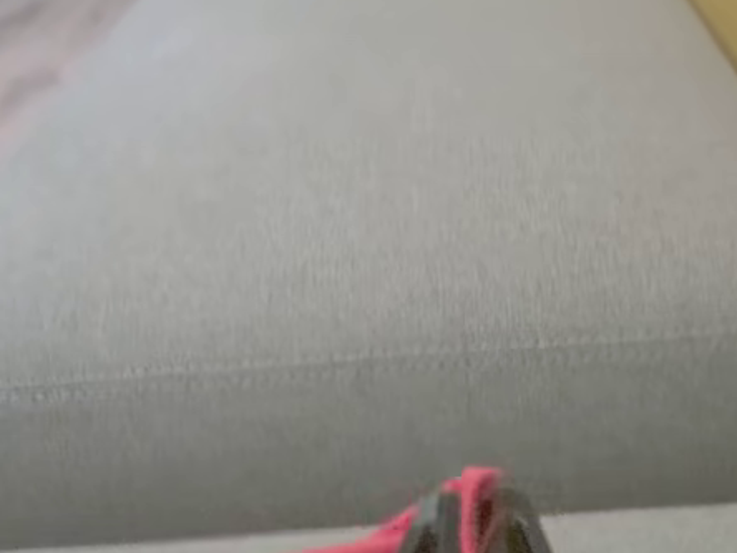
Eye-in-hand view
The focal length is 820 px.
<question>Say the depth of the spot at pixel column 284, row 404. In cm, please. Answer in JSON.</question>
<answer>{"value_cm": 39.9}</answer>
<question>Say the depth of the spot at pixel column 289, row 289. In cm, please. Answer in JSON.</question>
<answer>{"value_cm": 42.3}</answer>
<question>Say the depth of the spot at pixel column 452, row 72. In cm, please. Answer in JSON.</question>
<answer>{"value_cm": 58.5}</answer>
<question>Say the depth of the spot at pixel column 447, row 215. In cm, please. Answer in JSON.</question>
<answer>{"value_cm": 44.6}</answer>
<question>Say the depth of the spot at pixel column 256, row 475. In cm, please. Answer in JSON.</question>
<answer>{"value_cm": 40.3}</answer>
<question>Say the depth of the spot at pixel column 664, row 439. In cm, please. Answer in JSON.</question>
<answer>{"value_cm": 37.9}</answer>
